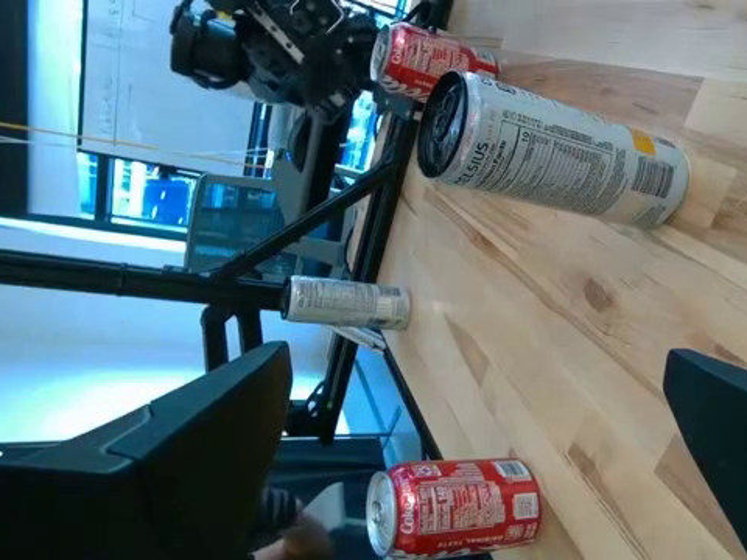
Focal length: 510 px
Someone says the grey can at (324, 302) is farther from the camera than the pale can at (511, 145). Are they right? yes
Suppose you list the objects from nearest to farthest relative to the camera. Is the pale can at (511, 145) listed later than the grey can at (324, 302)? no
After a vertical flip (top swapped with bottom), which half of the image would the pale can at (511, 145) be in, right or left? right
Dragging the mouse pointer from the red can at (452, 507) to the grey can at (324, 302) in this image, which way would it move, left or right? left
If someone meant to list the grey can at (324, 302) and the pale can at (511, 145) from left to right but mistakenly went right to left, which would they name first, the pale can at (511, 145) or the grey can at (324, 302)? the pale can
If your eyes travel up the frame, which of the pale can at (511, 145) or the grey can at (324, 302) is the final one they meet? the pale can
